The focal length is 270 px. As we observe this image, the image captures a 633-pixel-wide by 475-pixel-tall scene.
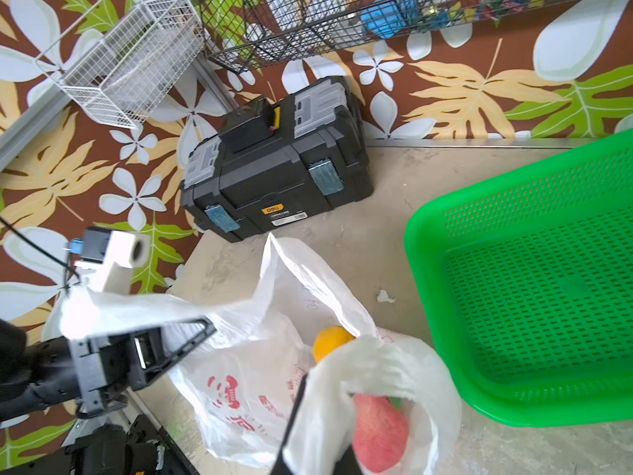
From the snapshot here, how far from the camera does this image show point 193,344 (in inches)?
10.09

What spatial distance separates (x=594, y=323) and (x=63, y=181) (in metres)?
0.922

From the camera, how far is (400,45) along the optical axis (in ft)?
1.564

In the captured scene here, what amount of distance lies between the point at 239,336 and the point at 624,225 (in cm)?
51.6

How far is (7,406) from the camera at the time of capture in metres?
0.223

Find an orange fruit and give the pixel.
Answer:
(332, 338)

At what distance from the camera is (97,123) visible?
57.9 centimetres

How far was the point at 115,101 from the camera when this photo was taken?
46.4 centimetres

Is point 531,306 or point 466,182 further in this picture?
point 466,182

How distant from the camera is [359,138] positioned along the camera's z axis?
0.482 m

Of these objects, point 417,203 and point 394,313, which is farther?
point 417,203

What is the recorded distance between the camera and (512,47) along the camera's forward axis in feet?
1.342

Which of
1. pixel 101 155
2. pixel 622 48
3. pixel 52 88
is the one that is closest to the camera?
pixel 622 48

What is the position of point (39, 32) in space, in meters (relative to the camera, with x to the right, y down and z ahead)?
(-0.514, -0.354, 0.487)

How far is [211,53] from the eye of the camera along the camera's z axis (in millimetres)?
688

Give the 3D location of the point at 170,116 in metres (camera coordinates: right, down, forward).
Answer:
(-0.388, -0.299, 0.702)

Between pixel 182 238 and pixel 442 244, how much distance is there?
27.48 inches

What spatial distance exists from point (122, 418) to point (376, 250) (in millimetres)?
650
